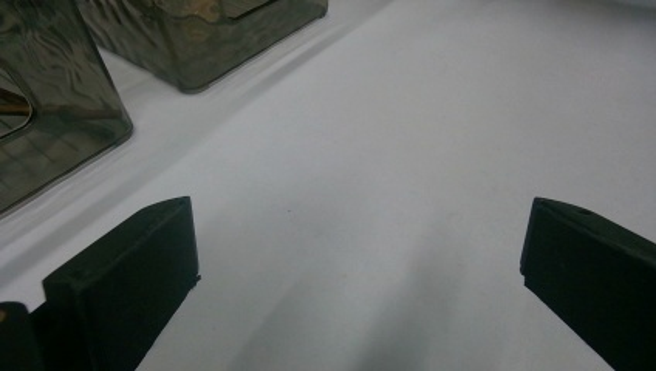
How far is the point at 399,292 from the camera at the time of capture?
0.451 ft

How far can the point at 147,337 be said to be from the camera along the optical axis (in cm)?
6.7

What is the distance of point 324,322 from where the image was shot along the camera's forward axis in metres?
0.128

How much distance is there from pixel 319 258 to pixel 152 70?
16.2 centimetres

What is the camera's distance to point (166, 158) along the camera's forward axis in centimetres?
17.2

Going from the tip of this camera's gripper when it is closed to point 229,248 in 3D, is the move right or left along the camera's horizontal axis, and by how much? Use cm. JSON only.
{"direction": "left", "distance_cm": 5.2}

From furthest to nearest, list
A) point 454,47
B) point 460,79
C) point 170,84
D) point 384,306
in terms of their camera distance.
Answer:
point 454,47
point 460,79
point 170,84
point 384,306

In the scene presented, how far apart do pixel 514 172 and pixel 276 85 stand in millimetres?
151

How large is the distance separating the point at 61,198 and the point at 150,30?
0.098 m

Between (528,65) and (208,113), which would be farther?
(528,65)

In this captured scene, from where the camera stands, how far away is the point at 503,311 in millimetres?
136

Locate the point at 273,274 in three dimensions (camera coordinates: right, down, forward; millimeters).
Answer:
(-23, 36, 138)

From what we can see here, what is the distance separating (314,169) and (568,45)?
0.260 m

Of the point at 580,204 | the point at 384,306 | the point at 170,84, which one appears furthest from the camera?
the point at 170,84

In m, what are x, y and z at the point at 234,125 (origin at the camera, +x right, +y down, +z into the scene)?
(-0.053, -0.034, 0.190)

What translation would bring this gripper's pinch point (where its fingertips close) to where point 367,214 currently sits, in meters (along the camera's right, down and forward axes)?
(0.009, 0.006, 0.047)

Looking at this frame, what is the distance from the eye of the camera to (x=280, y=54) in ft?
0.780

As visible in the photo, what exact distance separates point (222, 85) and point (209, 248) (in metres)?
0.114

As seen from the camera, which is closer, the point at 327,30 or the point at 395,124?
the point at 395,124

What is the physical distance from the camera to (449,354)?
124 mm

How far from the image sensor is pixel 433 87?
9.01 inches

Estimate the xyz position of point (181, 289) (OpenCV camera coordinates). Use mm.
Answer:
(-35, 25, 79)

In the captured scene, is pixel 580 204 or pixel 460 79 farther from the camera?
pixel 460 79

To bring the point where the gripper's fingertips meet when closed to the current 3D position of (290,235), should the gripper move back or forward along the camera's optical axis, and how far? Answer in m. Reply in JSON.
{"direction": "forward", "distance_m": 0.036}

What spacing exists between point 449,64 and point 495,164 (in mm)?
100

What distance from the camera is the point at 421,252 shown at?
0.491 feet

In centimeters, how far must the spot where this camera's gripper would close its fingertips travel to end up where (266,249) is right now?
5.2
